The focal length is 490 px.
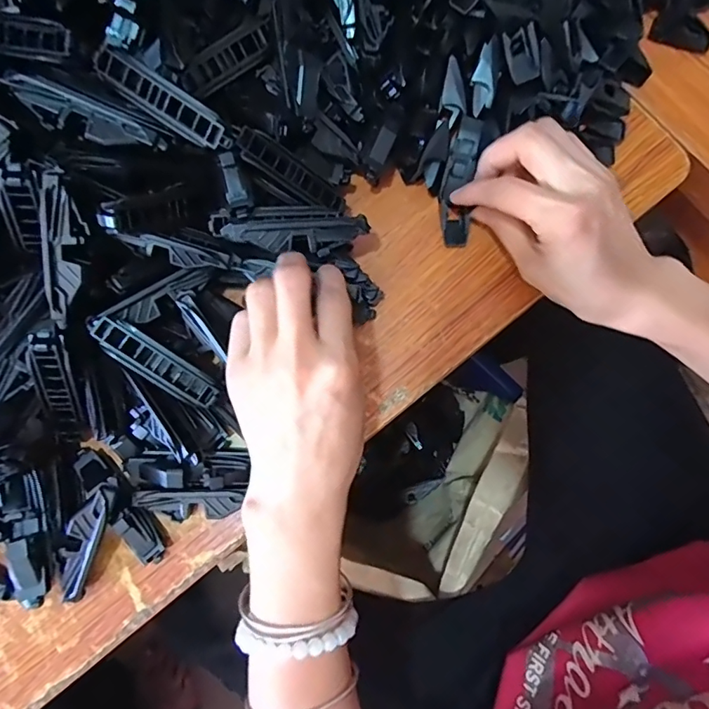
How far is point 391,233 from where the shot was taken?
13.05 inches

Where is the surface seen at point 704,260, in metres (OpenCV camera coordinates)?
(0.294, -0.079, 0.411)

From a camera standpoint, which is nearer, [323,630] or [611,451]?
[323,630]

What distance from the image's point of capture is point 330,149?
309 millimetres

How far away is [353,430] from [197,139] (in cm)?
18.0

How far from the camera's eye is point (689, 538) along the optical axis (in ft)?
1.458

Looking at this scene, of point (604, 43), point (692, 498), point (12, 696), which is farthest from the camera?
point (692, 498)

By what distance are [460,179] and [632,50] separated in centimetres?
14.1

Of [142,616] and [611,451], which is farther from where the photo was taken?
[611,451]

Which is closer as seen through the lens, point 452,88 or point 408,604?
point 452,88

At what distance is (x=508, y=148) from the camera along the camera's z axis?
0.890 feet

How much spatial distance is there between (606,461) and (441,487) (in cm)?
23.1

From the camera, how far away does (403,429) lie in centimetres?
70.8

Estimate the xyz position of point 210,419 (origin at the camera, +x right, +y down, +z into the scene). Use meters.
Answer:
(-0.088, 0.040, 0.300)

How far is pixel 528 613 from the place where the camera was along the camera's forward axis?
0.468 meters

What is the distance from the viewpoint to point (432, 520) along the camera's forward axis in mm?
639

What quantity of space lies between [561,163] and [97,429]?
11.39 inches

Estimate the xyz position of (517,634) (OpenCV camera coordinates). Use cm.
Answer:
(15.3, 26.3, 45.9)

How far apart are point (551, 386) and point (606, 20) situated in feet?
0.999

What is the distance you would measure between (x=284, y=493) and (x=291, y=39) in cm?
25.0

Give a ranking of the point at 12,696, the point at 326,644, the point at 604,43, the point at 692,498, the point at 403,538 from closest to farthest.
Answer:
the point at 326,644
the point at 12,696
the point at 604,43
the point at 692,498
the point at 403,538

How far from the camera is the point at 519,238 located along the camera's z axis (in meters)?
0.291

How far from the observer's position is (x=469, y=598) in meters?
0.467
